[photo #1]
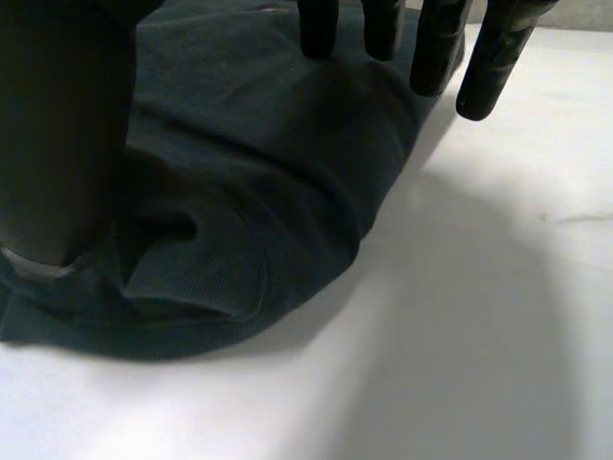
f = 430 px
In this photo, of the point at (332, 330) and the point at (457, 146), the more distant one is the point at (457, 146).
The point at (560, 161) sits 20.6 centimetres from the camera.
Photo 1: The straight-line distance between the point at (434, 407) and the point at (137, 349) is 7.9 centimetres.
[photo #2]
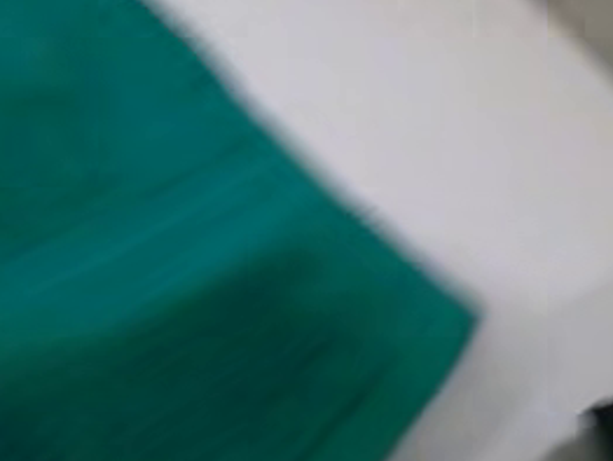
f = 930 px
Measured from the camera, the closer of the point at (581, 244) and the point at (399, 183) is the point at (399, 183).
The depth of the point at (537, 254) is 41.7 centimetres.
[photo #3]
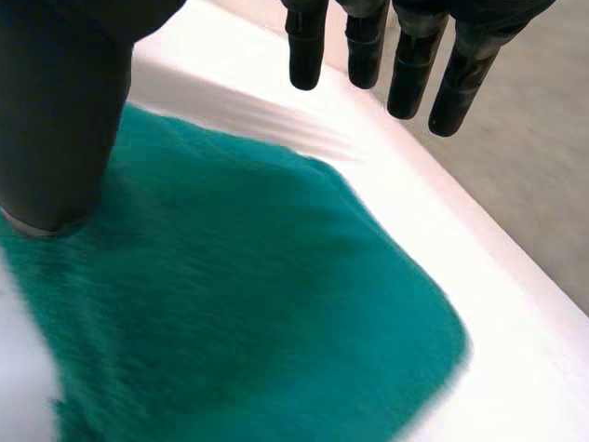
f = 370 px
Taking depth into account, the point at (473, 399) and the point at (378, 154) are 34.3 centimetres apart.
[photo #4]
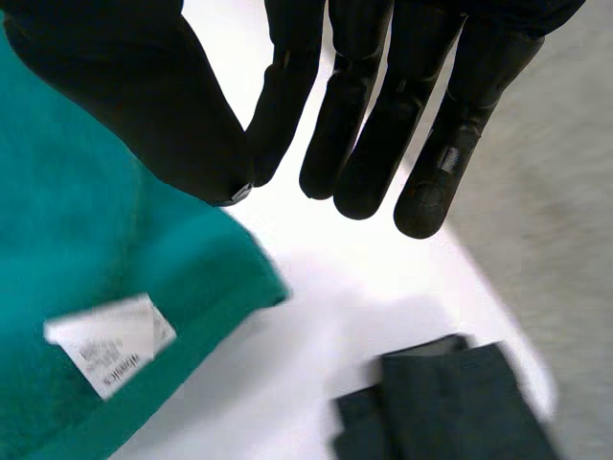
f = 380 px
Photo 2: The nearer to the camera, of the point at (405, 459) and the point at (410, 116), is the point at (405, 459).
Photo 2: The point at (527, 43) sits 61.1 centimetres from the camera.
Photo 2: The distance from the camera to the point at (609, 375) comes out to 38.2 centimetres.
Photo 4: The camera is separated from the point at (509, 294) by 64.7 centimetres.
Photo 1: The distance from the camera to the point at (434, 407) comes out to 10.5 centimetres.
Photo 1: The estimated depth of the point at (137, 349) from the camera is 11.6 centimetres.
